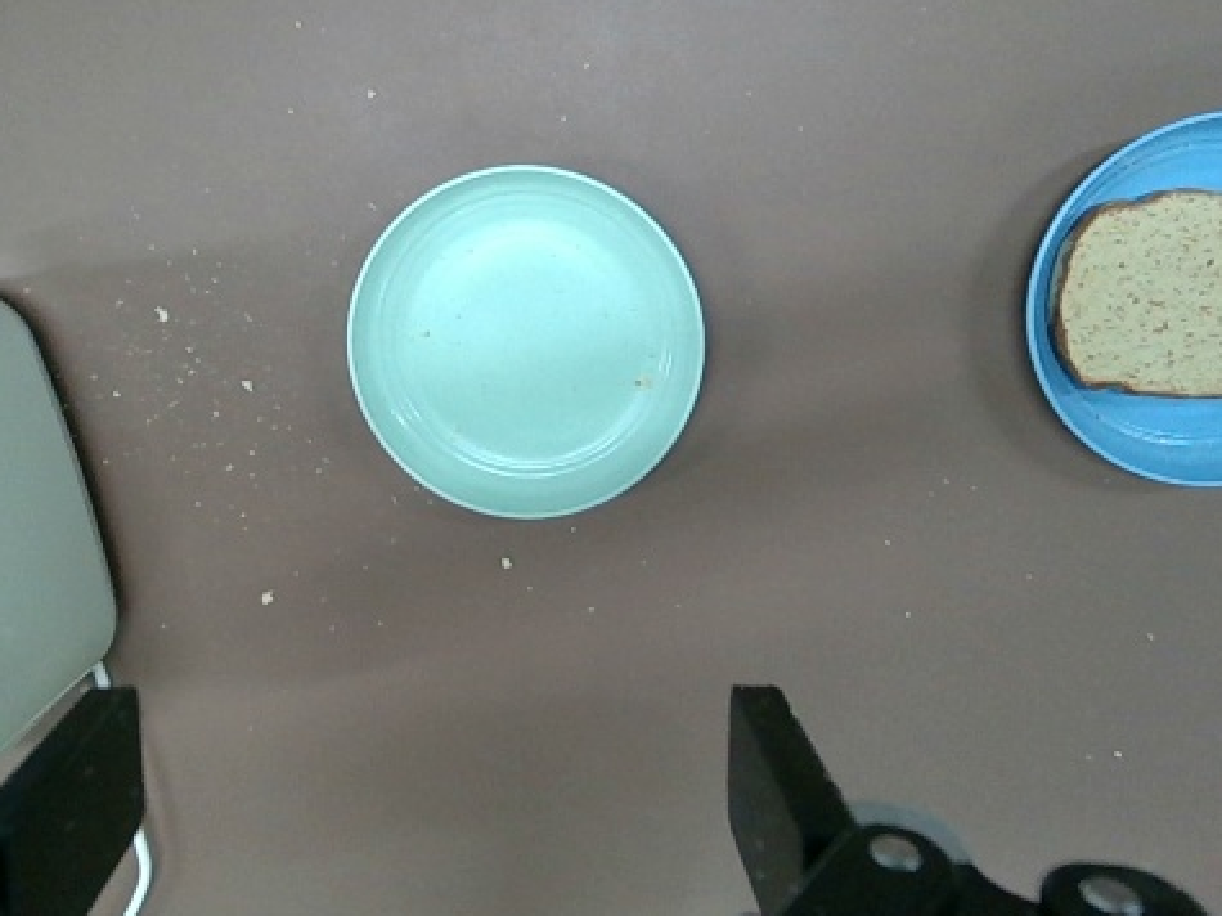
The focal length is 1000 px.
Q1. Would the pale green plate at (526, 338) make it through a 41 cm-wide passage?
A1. yes

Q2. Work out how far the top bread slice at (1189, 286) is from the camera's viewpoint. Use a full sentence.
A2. Seen from the camera, the top bread slice at (1189, 286) lies at a depth of 50.9 cm.

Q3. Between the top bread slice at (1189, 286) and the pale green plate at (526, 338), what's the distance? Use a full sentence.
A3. Taking depth into account, the top bread slice at (1189, 286) and the pale green plate at (526, 338) are 34.6 cm apart.

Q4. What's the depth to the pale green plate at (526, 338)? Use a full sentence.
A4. The camera sees the pale green plate at (526, 338) at a depth of 56.4 cm.

